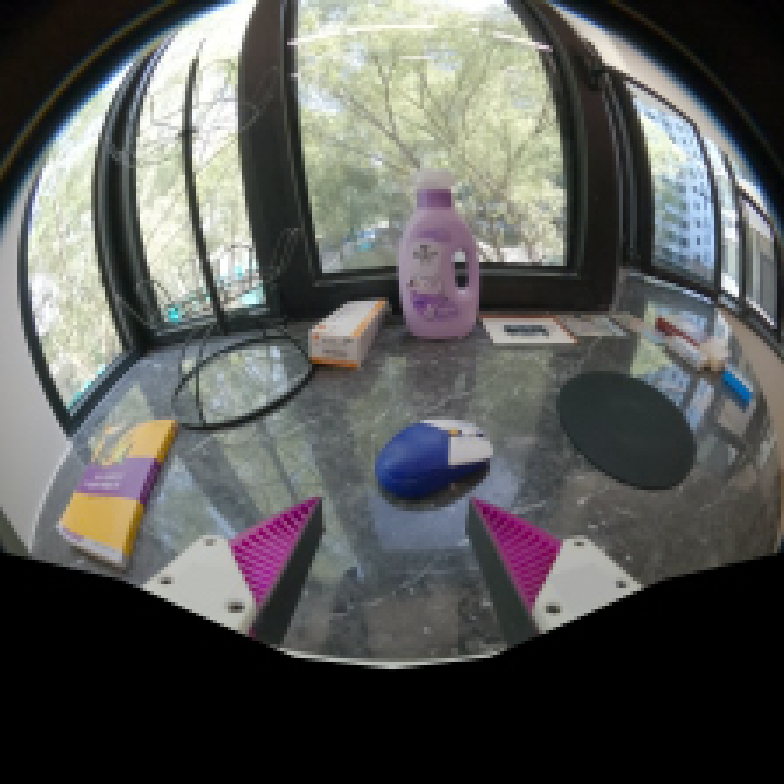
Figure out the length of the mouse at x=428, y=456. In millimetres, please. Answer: Roughly 95 mm.
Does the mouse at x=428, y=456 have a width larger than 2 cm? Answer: Yes.
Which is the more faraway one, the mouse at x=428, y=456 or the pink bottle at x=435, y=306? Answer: The pink bottle.
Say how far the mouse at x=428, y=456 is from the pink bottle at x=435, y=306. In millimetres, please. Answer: Roughly 283 mm.
